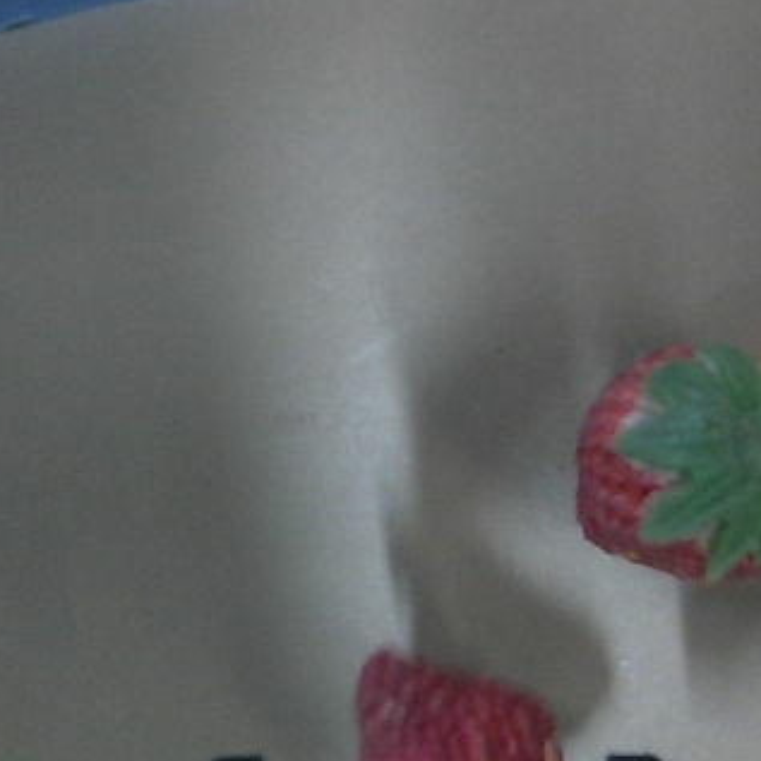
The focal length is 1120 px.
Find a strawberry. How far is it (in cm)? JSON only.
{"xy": [706, 450], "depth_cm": 13.4}
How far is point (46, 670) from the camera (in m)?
0.21
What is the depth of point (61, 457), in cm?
19.2
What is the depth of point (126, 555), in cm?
19.4
